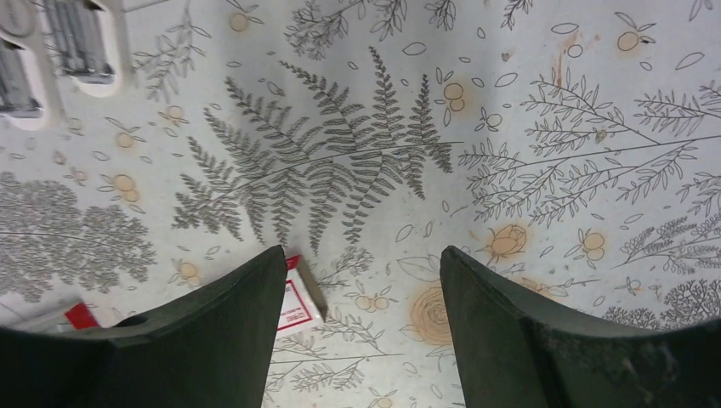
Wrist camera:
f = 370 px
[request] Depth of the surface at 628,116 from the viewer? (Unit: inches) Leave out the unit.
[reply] 6.8
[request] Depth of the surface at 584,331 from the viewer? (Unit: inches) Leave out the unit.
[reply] 2.4
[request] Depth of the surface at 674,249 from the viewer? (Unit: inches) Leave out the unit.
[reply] 7.6
